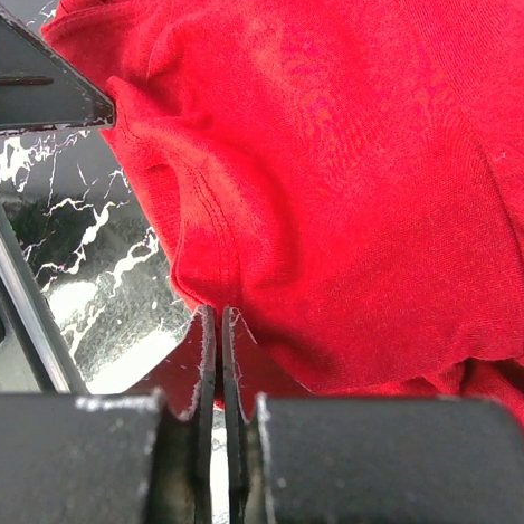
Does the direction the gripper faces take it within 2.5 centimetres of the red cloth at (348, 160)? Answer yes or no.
No.
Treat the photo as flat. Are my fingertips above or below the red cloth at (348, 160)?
In the photo, the fingertips are below the red cloth at (348, 160).
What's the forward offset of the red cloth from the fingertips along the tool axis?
Estimated 5.2 centimetres.
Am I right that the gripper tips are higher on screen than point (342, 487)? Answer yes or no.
Yes.
